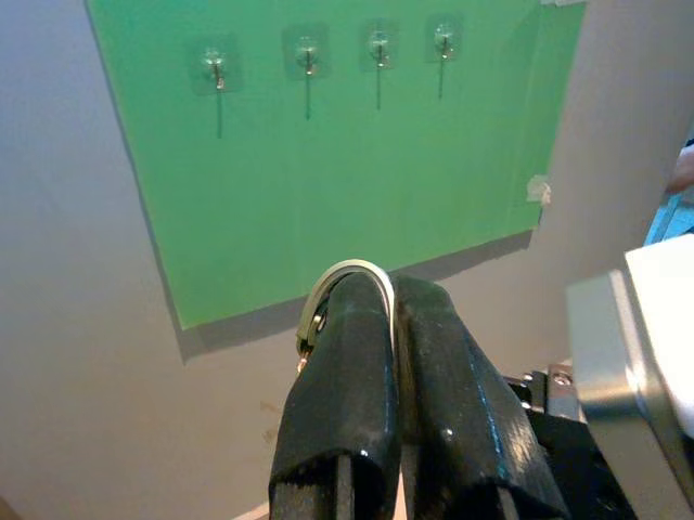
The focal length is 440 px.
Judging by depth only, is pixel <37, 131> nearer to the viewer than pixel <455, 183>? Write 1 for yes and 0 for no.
1
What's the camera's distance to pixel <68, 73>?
0.380 m
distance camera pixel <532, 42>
0.567 m
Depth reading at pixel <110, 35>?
0.373 m
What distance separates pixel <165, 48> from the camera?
0.395 m
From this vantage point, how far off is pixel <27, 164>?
0.402 m
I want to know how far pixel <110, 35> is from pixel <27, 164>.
0.140 m
